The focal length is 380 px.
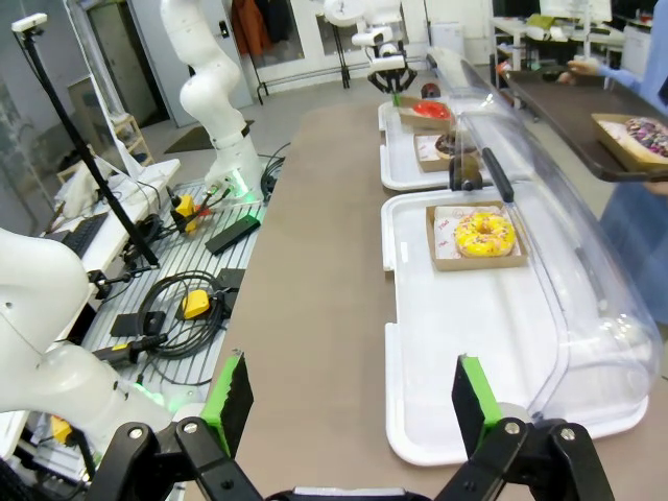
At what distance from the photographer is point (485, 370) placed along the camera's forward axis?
16.17 inches

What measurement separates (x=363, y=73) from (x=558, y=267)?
440.1 centimetres

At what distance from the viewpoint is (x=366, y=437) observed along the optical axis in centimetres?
39.0

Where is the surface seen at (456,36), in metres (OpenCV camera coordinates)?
(1.342, -2.464, 3.503)

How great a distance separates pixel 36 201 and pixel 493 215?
344.4cm

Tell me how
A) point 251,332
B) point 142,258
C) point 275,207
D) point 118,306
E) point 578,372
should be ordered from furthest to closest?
1. point 142,258
2. point 118,306
3. point 275,207
4. point 251,332
5. point 578,372

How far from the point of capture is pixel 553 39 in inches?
88.19

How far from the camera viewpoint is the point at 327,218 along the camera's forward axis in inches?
27.58

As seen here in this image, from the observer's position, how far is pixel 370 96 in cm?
347.8

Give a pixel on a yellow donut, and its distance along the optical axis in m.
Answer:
(482, 233), 0.541 m

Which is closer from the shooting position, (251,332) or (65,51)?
(251,332)

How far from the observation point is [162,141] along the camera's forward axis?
12.693 feet

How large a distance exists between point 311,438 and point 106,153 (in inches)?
40.78

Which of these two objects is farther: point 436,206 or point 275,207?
point 275,207

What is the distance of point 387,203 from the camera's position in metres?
0.65

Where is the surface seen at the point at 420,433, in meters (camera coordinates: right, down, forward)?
(0.092, 0.188, 0.371)

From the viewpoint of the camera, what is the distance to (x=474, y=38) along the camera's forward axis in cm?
356.8

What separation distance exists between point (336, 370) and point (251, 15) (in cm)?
409.0
